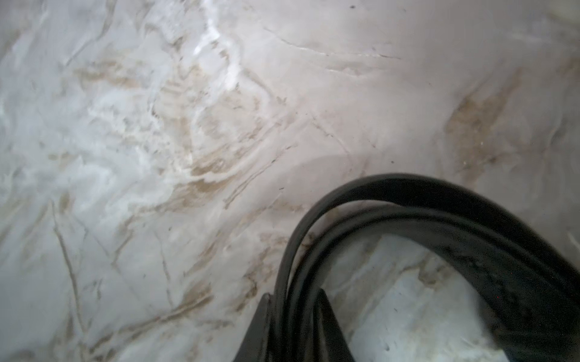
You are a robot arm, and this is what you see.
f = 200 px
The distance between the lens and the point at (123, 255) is 0.128 m.
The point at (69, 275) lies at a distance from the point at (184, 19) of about 0.199 m.
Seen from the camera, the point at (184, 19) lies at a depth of 0.173 m.
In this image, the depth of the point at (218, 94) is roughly 0.148 m.
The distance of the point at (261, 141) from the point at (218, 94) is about 0.051 m.
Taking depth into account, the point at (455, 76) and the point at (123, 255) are 0.229 m apart.
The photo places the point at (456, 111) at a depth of 0.118 m.
